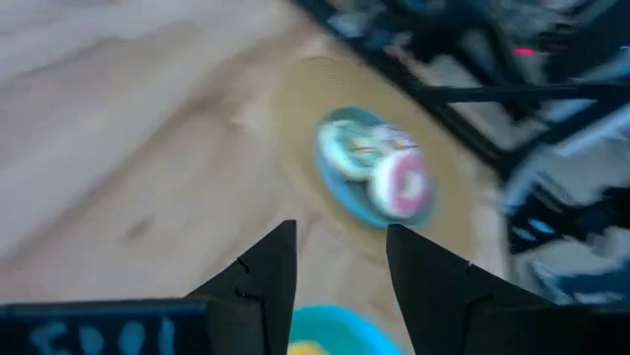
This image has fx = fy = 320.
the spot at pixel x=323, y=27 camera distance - 63.3 centimeters.
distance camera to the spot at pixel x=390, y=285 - 37.4 centimeters.
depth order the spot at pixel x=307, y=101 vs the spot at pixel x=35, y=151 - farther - The spot at pixel x=307, y=101.
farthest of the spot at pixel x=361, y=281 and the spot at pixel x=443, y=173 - The spot at pixel x=443, y=173.
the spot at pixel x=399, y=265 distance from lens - 9.4 centimeters.
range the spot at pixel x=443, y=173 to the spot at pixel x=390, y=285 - 30.5 centimeters.
